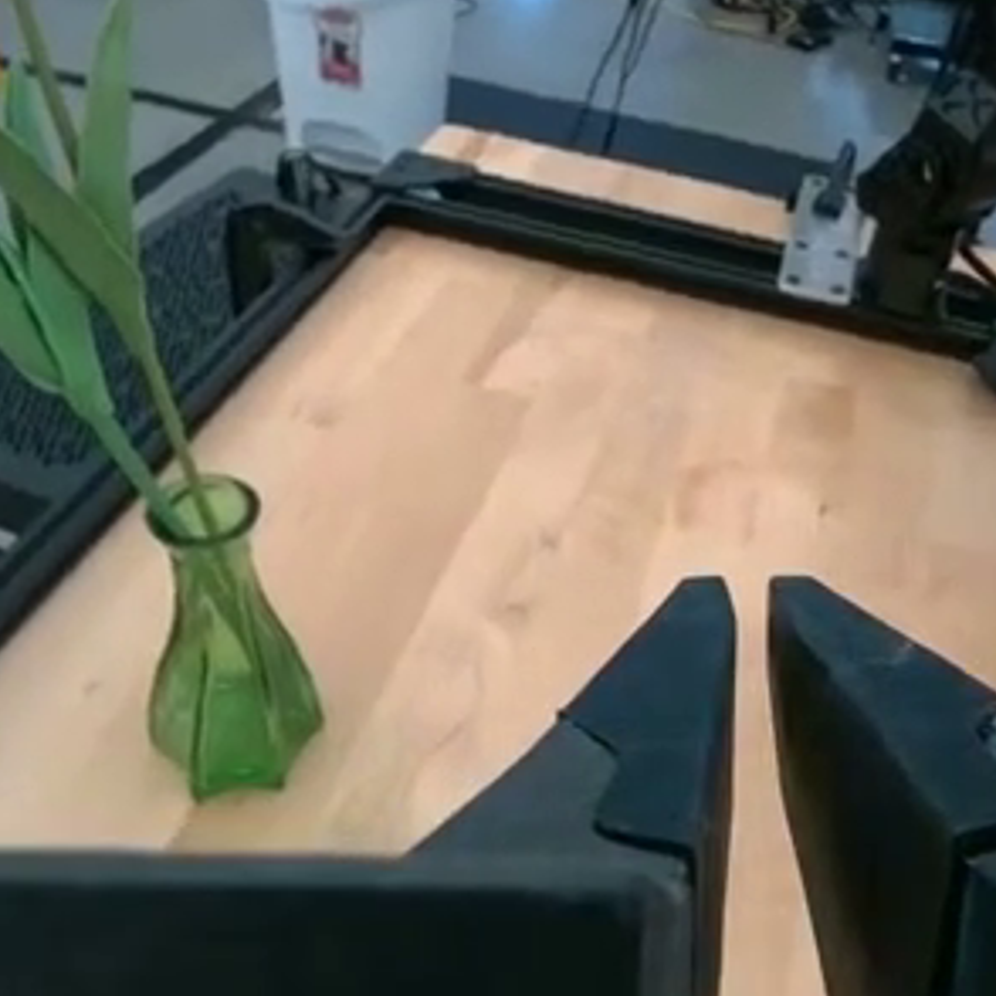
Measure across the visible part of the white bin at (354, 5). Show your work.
True size ≈ 41.2 cm
Opposite edges: (267, 4), (451, 34)
Apparent size = √((451 - 267)² + (34 - 4)²) = 186 px
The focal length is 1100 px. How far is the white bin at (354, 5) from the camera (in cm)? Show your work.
Depth = focal length × true size / apparent size = 1100 × 41.2 / 186 = 243.7 cm
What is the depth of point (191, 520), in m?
0.37
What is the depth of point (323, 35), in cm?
247.9
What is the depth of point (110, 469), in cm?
53.8
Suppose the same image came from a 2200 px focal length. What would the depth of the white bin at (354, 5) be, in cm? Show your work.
Depth = focal length × true size / apparent size = 2200 × 41.2 / 186 = 487.3 cm
